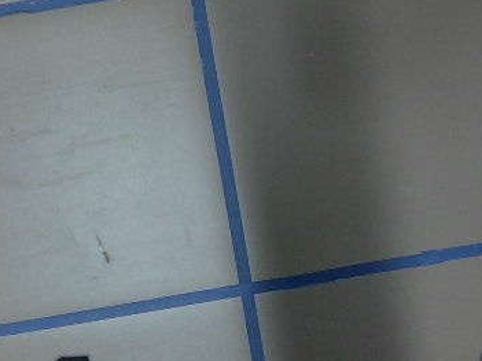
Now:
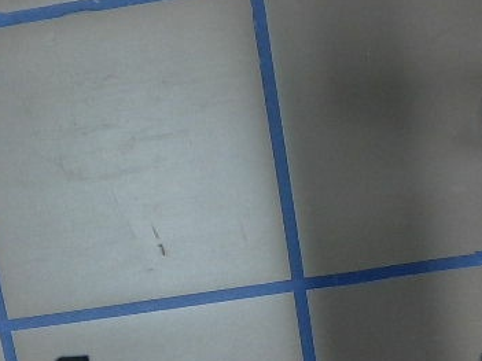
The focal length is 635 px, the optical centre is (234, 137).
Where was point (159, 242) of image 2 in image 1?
[103, 249]
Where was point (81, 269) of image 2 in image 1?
[23, 279]
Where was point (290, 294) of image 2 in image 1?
[238, 299]
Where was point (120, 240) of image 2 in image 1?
[62, 249]
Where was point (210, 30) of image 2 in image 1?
[150, 32]
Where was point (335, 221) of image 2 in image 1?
[282, 224]
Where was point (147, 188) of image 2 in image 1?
[89, 195]
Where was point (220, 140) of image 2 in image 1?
[163, 144]
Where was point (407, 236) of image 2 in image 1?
[354, 238]
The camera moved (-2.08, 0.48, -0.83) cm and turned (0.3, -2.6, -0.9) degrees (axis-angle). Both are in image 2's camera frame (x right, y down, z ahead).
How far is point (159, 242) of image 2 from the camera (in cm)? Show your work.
In image 1: (103, 249)
Lens distortion: small
Corrected for the turn = (103, 249) rotated by (-0.3, 2.6, 0.9) degrees = (131, 250)
Shift in x = 131 - 159 = -28 px
Pixels from centre = 131 - 234 = -103 px
Depth = (focal length * move right - pixels from centre * move ahead) / shift = (635 * (-2.08) - (-103) * (-0.83)) / (-28) = (-1320.8 - 85.49) / (-28) = -1406.29 / (-28) = 50.2 cm
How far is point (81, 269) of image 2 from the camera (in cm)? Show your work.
In image 1: (23, 279)
Lens distortion: small
Corrected for the turn = (23, 279) rotated by (-0.3, 2.6, 0.9) degrees = (52, 277)
Shift in x = 52 - 81 = -29 px
Pixels from centre = 52 - 234 = -182 px
Depth = (focal length * move right - pixels from centre * move ahead) / shift = (635 * (-2.08) - (-182) * (-0.83)) / (-29) = (-1320.8 - 151.06) / (-29) = -1471.86 / (-29) = 50.8 cm
